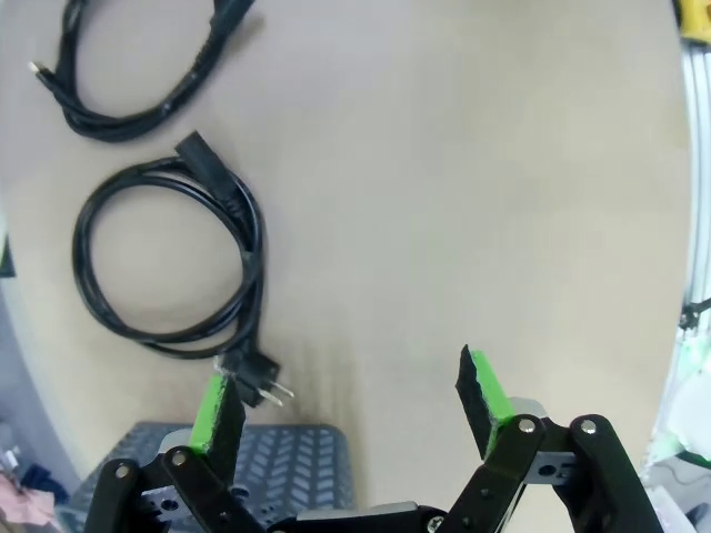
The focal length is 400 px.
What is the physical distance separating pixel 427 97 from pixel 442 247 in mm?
100

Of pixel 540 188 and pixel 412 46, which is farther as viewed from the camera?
pixel 540 188

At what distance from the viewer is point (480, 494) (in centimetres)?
7.3

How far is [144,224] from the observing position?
264 mm

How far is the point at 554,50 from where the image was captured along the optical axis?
0.744ft

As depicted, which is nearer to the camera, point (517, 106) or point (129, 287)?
point (517, 106)

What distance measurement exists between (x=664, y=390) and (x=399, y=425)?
0.270 m

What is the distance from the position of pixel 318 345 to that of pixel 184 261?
0.114m

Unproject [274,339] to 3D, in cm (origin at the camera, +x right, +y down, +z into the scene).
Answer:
(-6.0, 4.8, 28.7)

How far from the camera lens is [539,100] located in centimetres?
23.8

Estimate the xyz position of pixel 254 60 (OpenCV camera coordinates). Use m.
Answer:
(-0.067, -0.139, 0.233)

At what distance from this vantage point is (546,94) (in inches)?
9.31

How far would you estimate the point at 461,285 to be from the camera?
274 mm

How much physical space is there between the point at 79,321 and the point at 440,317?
297mm

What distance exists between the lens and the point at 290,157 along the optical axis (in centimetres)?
25.1

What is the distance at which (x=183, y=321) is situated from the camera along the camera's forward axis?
28.4 cm

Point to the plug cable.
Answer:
(254,267)
